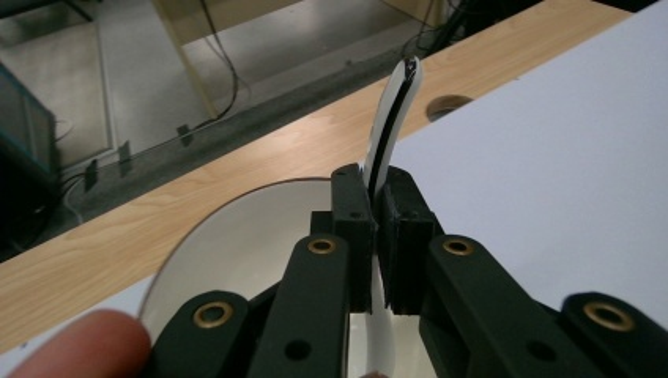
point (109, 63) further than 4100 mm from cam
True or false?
False
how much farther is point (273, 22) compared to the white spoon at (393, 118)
Around 1847 mm
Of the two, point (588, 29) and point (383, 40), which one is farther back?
Point (383, 40)
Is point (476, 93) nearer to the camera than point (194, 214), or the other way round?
Point (194, 214)
